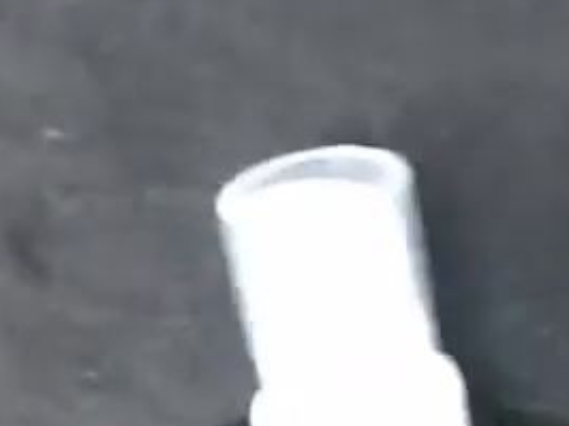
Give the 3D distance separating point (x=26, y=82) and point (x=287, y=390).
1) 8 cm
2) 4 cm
2) 4 cm
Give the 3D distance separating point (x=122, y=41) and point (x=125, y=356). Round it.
4 cm
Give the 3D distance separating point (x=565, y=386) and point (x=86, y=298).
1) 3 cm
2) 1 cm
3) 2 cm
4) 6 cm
4) 6 cm
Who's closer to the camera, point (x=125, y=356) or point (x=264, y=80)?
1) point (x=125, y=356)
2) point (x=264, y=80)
2) point (x=264, y=80)
